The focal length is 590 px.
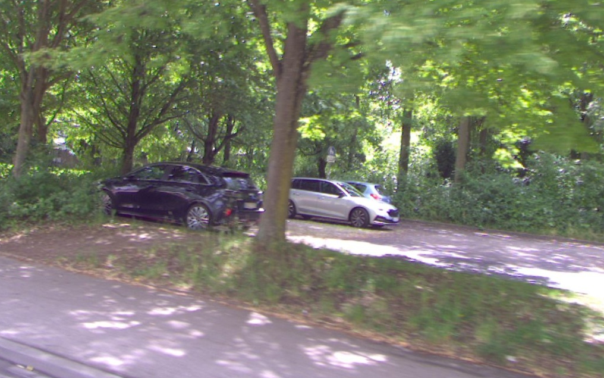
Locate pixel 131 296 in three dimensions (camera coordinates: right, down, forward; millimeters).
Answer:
(-2140, 1290, 7188)

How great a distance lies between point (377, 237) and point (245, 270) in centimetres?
878

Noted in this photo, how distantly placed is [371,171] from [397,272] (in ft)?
76.9

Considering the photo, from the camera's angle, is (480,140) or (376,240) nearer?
(376,240)

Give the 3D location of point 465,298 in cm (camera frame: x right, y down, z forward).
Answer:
(209, 136, 768)

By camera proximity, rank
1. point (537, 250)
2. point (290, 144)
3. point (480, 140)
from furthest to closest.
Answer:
point (480, 140), point (537, 250), point (290, 144)

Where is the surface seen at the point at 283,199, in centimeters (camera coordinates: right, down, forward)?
(-29, 15, 893)

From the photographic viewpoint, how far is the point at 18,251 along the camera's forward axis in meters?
9.24

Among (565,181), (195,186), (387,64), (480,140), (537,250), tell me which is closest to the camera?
(387,64)

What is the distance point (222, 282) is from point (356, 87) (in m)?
3.35

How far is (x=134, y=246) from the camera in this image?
376 inches

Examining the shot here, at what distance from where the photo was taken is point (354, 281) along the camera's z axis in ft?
26.8

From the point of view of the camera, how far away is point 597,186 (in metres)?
26.1

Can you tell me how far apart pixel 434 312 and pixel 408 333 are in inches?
28.4

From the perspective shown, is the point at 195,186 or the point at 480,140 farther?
the point at 480,140

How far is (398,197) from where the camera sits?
90.6ft

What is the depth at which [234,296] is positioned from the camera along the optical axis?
24.4 feet

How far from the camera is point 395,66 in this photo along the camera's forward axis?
4.21m

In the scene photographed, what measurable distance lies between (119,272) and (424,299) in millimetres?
4246

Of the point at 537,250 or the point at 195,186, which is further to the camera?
the point at 537,250

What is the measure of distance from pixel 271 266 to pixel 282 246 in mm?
637

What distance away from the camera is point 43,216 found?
35.9ft

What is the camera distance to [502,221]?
25356 mm
